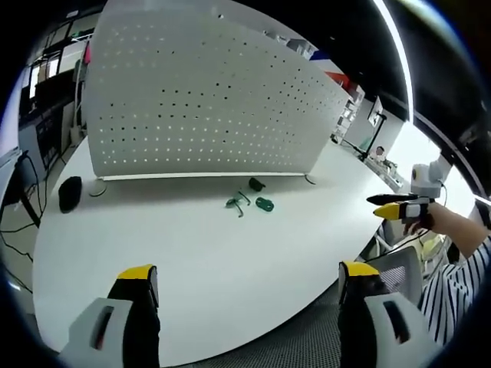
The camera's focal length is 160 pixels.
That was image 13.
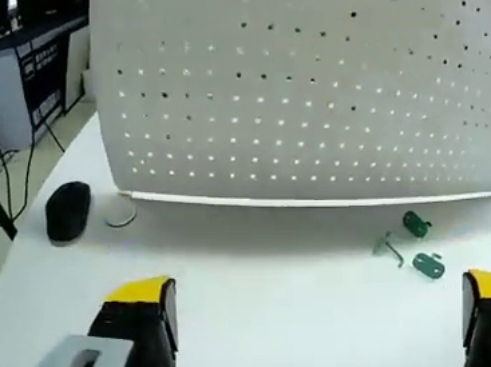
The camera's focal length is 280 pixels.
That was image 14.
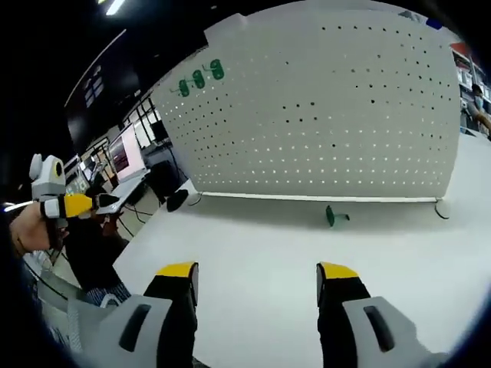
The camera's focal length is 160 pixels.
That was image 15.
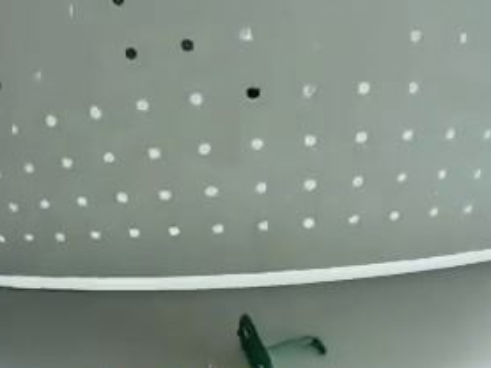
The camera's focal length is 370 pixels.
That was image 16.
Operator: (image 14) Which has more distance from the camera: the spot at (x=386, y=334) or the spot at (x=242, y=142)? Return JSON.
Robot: {"answer": "spot at (x=242, y=142)"}
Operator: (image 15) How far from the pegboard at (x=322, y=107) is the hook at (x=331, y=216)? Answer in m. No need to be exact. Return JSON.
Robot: {"answer_m": 0.19}
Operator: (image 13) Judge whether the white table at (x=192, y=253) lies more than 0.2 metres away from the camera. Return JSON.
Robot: {"answer": true}
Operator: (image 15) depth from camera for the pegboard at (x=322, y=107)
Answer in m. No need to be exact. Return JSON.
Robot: {"answer_m": 0.22}
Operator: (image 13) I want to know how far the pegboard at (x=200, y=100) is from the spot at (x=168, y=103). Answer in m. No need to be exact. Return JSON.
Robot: {"answer_m": 0.07}
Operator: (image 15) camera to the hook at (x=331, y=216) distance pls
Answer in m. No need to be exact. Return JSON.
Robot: {"answer_m": 0.27}
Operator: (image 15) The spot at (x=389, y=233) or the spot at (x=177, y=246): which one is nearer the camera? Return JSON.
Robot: {"answer": "spot at (x=389, y=233)"}
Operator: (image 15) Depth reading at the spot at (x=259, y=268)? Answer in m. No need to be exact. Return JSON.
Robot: {"answer_m": 0.25}
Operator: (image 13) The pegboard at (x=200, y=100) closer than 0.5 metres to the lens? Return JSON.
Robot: {"answer": true}
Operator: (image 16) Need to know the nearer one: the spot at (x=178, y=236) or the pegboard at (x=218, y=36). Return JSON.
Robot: {"answer": "pegboard at (x=218, y=36)"}
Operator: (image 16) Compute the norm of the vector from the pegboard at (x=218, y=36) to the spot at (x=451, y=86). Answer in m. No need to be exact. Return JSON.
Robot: {"answer_m": 0.11}
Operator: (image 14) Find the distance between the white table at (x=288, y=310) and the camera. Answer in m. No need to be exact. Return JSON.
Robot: {"answer_m": 0.27}
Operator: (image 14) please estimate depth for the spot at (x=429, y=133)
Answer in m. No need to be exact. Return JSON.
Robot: {"answer_m": 0.31}
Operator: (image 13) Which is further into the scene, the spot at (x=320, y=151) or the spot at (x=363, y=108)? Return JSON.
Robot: {"answer": "spot at (x=363, y=108)"}
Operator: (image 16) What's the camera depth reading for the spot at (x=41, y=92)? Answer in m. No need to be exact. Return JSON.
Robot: {"answer_m": 0.16}
